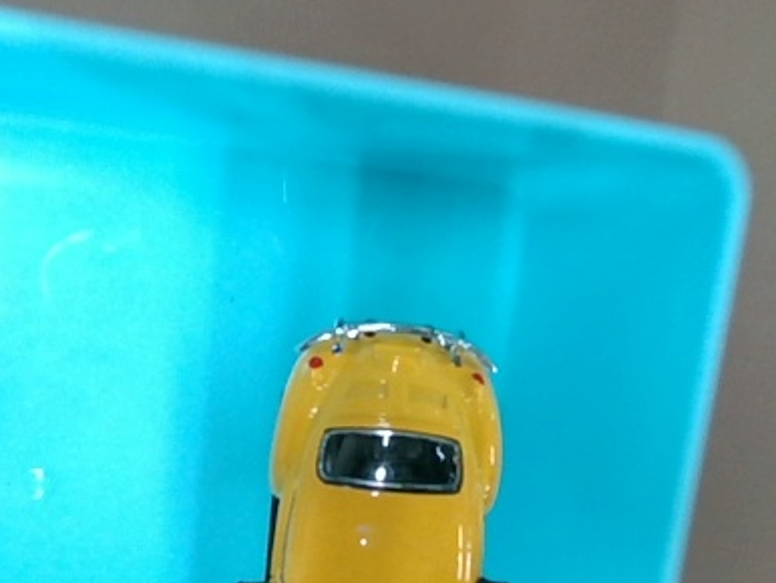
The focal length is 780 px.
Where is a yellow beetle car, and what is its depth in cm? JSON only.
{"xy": [386, 443], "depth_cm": 14.3}
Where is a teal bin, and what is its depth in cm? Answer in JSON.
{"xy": [61, 242], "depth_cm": 22.5}
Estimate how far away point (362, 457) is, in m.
0.142
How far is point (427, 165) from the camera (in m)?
0.247
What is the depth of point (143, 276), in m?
0.234
